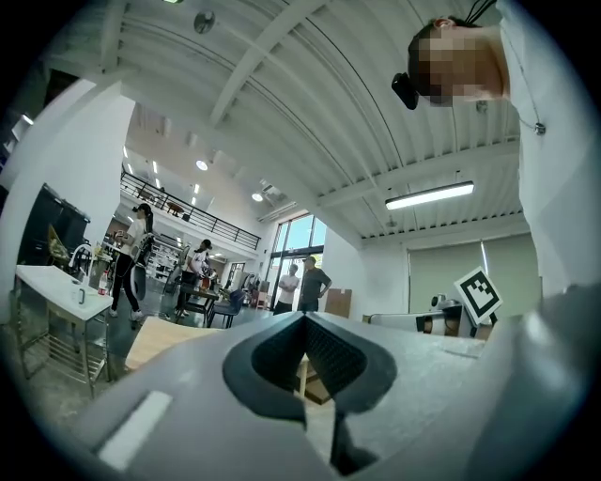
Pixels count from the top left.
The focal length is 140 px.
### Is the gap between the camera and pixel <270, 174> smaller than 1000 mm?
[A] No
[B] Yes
[A] No

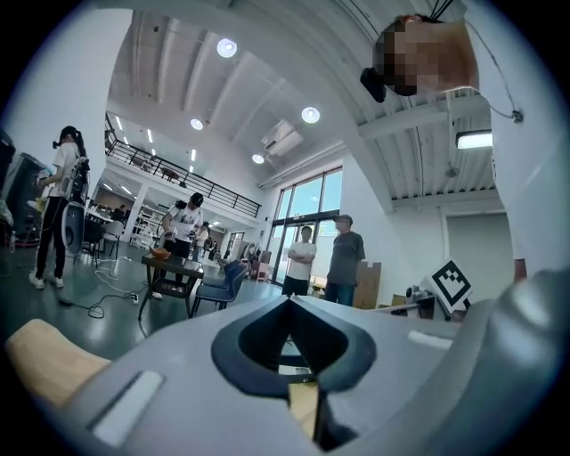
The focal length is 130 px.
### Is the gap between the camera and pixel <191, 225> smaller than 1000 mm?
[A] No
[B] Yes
[A] No

